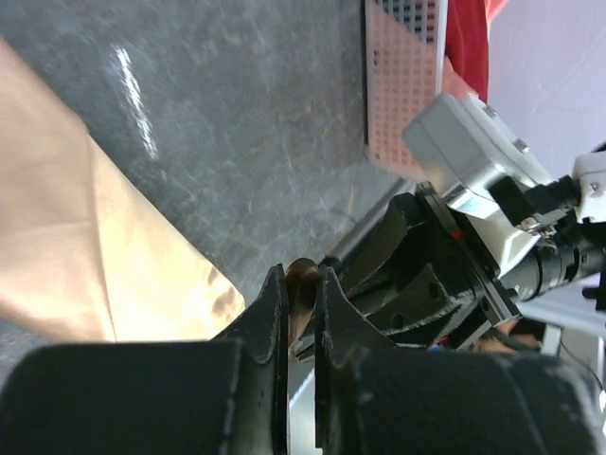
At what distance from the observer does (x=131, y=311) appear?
22.4 cm

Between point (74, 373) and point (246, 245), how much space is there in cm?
30.1

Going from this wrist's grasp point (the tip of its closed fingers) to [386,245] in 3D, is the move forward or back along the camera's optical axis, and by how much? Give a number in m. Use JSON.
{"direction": "forward", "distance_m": 0.050}

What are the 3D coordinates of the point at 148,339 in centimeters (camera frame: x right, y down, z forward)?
(-10.3, 7.1, 23.6)

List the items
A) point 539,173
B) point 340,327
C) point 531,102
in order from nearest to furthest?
point 340,327, point 539,173, point 531,102

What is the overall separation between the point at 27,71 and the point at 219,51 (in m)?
0.140

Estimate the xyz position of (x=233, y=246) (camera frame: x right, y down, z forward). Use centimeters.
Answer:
(-6.4, 1.5, 31.7)

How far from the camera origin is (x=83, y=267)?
0.184 meters

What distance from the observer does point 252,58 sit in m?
0.296

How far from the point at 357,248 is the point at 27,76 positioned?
44.4 cm

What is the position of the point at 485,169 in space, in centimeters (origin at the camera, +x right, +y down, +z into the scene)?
(5.8, -2.0, 12.2)

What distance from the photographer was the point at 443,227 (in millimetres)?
176

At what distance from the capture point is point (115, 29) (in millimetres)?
203

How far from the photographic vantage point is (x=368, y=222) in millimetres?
567

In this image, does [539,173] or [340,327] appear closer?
[340,327]

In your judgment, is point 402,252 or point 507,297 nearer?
point 507,297

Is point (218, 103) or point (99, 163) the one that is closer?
point (99, 163)

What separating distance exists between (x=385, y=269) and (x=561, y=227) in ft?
0.312

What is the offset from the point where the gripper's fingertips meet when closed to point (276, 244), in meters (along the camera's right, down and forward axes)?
(-0.030, -0.004, 0.220)

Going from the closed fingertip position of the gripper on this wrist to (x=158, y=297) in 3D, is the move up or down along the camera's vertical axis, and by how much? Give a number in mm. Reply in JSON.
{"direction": "down", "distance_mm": 26}

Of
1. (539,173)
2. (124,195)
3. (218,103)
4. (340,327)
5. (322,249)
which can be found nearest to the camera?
(340,327)

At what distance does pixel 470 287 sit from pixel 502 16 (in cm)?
59.1

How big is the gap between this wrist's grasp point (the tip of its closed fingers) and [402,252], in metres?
0.072

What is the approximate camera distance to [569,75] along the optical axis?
570 millimetres

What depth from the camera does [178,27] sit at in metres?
0.235

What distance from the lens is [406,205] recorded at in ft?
0.614

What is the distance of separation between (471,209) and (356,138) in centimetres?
36.3
